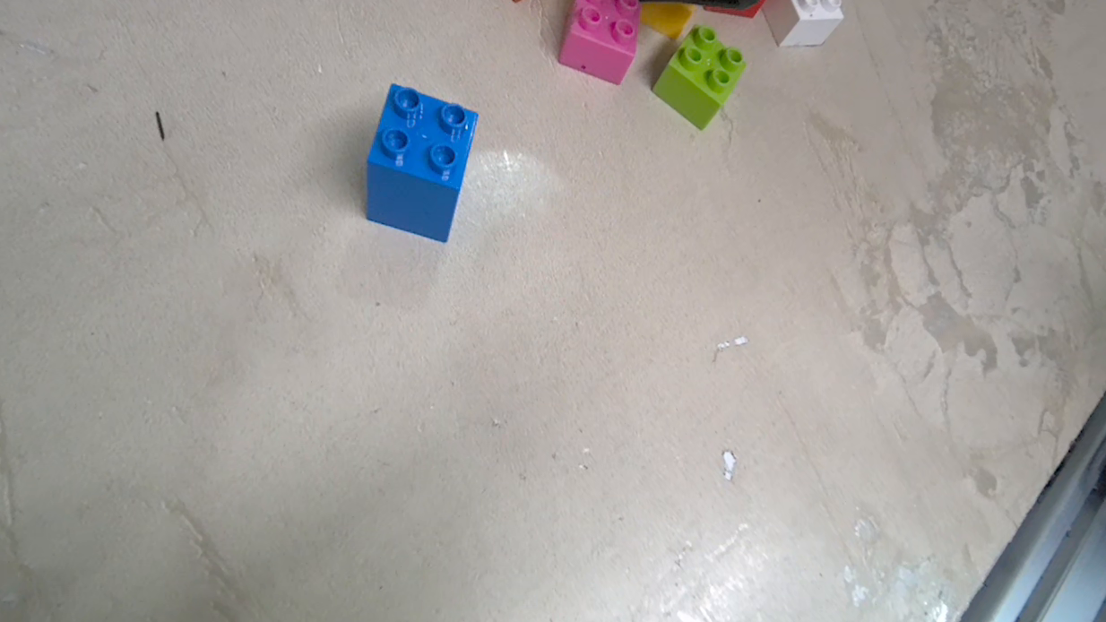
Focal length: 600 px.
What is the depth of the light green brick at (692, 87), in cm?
27.0
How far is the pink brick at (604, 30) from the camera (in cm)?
26.6
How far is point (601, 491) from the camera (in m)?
0.222
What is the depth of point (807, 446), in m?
0.255
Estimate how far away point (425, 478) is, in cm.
20.5
